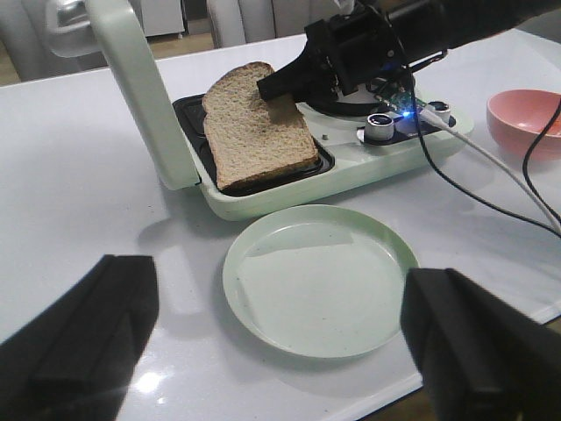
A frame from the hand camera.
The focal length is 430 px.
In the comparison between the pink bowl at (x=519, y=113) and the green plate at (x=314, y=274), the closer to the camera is the green plate.
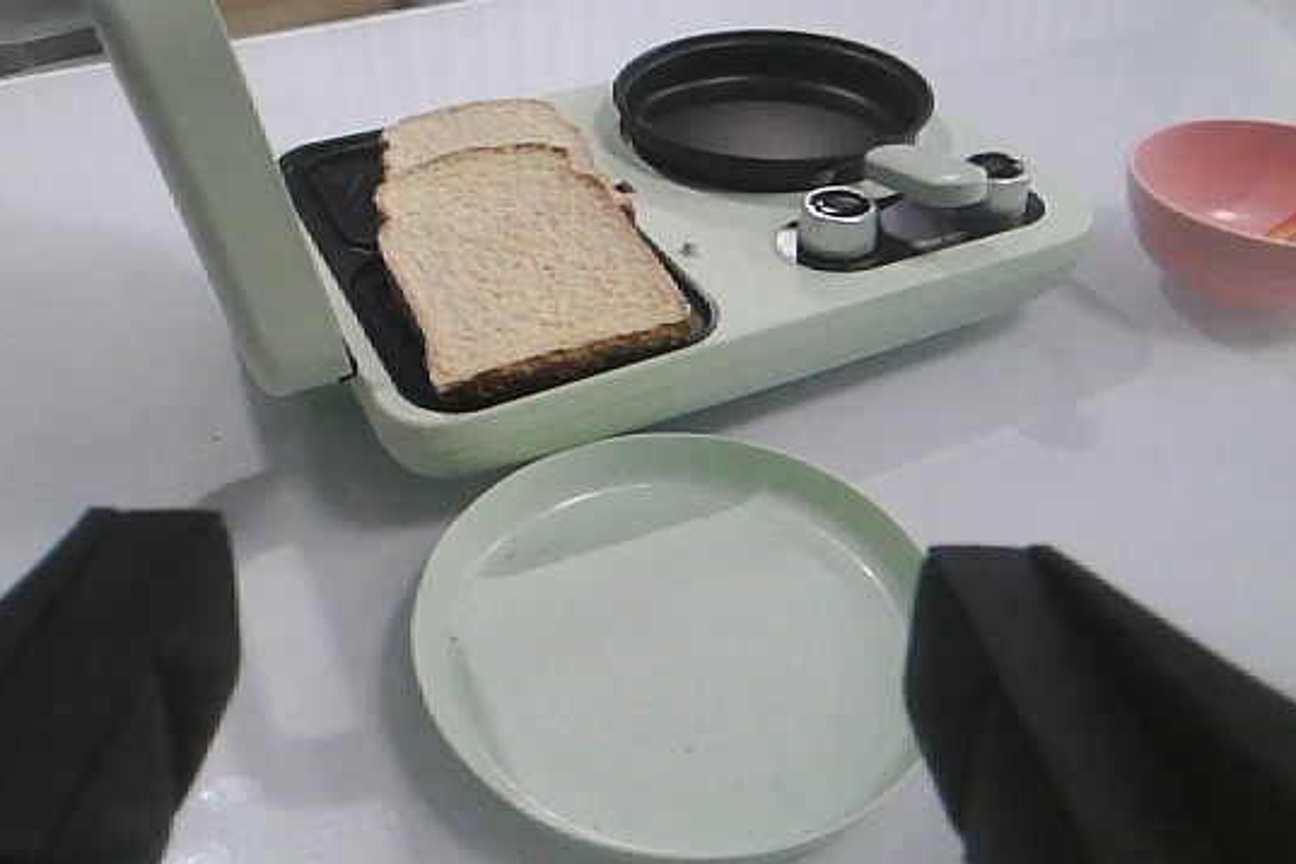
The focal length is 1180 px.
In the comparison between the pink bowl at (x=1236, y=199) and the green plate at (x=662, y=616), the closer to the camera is the green plate.
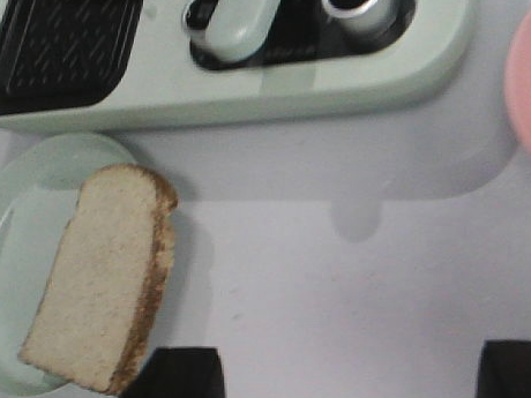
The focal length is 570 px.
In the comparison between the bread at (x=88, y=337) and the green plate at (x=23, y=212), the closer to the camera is the bread.
